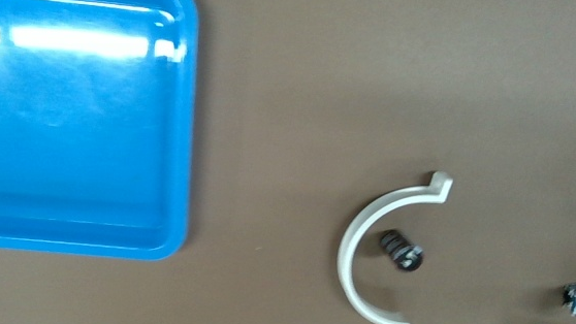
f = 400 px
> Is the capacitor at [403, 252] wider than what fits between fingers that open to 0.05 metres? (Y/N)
N
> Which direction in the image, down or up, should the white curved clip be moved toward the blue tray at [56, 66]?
up
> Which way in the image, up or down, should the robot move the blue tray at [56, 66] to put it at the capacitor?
down
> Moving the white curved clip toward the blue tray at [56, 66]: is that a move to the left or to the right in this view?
left
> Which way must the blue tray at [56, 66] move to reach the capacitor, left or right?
right
